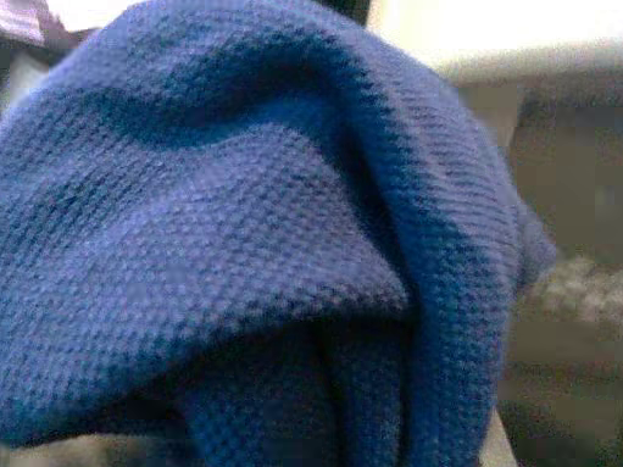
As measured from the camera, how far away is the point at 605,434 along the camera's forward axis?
31.5cm

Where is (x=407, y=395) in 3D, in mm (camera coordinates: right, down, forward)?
(12, 20, 62)

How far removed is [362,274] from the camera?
0.056 meters

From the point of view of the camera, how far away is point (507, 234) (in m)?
0.063

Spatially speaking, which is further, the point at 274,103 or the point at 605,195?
the point at 605,195

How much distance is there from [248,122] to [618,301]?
318mm

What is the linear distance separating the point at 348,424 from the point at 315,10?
0.051 metres

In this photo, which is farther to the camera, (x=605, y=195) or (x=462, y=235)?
(x=605, y=195)

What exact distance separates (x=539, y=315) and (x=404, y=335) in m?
0.316

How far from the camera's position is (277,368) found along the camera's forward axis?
57 mm

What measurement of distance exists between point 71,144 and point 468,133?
5.0cm

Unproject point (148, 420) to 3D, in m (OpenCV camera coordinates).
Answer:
(-0.021, 0.024, 0.063)

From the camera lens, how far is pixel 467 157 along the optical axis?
62 millimetres

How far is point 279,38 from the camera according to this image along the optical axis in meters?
0.057

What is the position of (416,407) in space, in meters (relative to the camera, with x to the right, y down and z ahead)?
(0.013, 0.021, 0.062)

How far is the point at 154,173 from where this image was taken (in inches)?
2.32

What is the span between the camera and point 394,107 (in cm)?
5.6

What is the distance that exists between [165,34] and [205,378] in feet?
0.138

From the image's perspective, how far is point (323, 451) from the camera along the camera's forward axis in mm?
60
